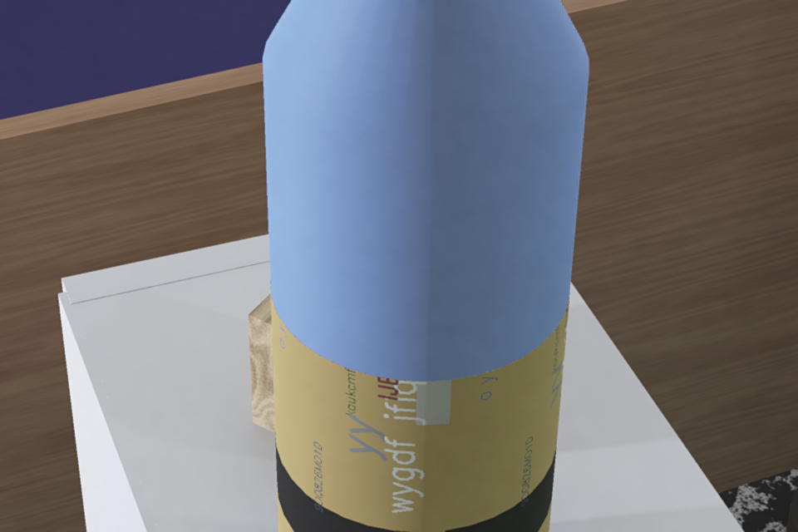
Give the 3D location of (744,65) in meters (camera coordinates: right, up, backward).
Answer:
(0.243, 0.141, -1.387)

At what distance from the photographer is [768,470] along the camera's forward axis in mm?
1682

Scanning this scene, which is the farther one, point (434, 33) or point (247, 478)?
point (247, 478)

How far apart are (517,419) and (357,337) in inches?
2.31

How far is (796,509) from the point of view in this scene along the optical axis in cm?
127.0

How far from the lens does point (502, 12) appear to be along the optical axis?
1.634 ft

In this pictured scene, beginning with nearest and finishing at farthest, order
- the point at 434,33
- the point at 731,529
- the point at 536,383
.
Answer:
the point at 434,33 < the point at 536,383 < the point at 731,529

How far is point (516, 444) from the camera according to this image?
576 millimetres

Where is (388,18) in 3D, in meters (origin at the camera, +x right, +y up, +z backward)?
(-0.003, 0.062, -0.494)

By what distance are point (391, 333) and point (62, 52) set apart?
244.5 centimetres

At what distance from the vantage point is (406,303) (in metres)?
0.530

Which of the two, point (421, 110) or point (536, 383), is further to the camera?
point (536, 383)

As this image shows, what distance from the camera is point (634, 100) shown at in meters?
1.365

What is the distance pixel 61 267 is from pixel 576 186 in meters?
0.751

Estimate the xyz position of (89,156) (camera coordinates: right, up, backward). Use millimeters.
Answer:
(-189, 67, -1207)

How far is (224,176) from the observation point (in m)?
1.258

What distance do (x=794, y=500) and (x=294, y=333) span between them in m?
0.784

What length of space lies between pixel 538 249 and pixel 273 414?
23.9 cm

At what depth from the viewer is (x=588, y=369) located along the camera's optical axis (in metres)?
0.785

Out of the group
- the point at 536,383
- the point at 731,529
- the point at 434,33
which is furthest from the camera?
the point at 731,529

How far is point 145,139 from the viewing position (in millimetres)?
1216

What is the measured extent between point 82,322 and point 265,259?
0.273 ft

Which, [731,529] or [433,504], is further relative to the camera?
[731,529]
